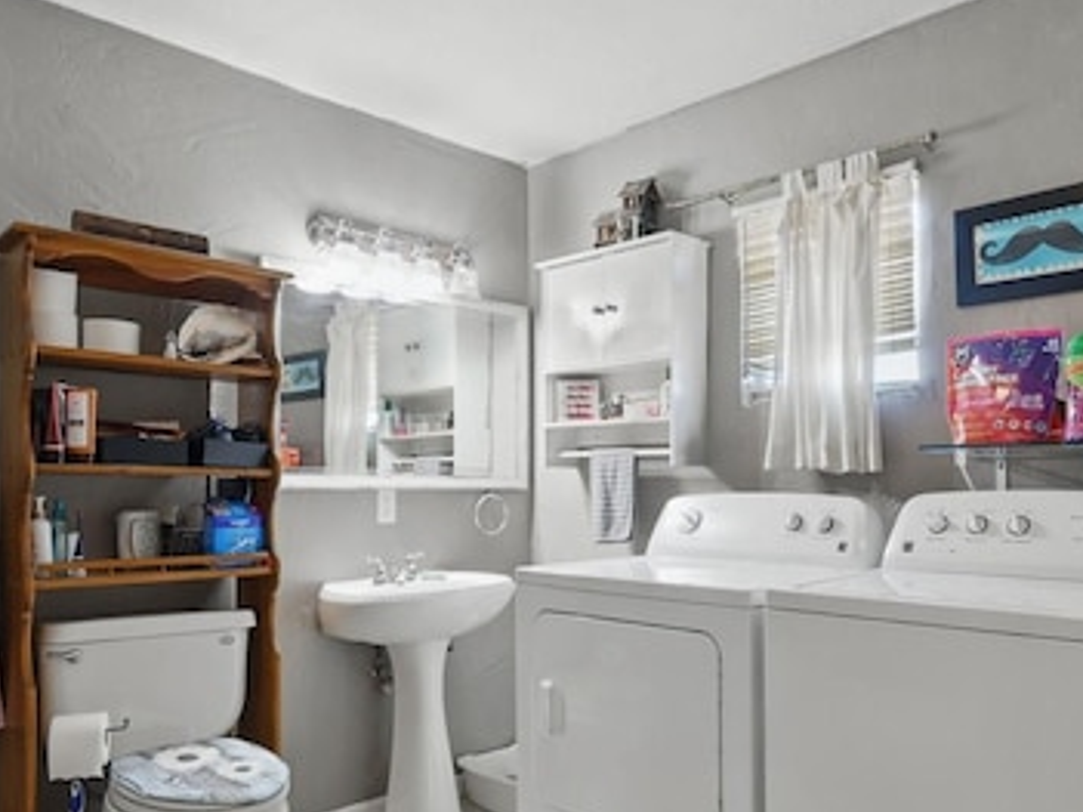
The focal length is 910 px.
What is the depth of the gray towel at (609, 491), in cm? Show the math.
Edge pixels: (612, 450), (612, 544)
Actual span ≈ 32.0 cm
Span in pixels = 544 − 450 = 94 px
Depth = focal length × actual span / span in pixels = 910 × 32.0 / 94 = 309.8 cm
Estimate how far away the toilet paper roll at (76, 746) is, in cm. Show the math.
Edge pixels: (80, 712), (80, 780)
Actual span ≈ 15.3 cm
Span in pixels = 780 − 712 = 68 px
Depth = focal length × actual span / span in pixels = 910 × 15.3 / 68 = 204.8 cm
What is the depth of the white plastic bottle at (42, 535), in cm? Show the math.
Edge pixels: (38, 496), (44, 566)
Actual span ≈ 16.8 cm
Span in pixels = √((44 − 38)² + (566 − 496)²) = 70 px
Depth = focal length × actual span / span in pixels = 910 × 16.8 / 70 = 218.4 cm
